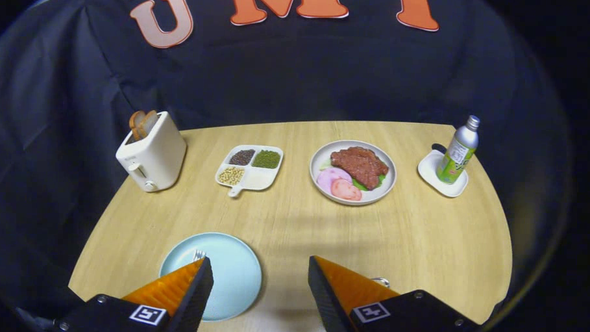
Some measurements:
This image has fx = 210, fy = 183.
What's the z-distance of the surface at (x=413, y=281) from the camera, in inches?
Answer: Approximately 10.8 inches.
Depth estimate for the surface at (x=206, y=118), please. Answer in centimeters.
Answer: Approximately 85.9 centimeters.
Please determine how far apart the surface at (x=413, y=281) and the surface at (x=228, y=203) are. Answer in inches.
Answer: Approximately 17.0 inches.
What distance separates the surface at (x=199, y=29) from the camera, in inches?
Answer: Approximately 20.8 inches.
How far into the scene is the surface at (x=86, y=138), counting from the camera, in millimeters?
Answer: Approximately 648 millimeters.
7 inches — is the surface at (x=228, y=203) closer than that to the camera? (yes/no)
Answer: No.
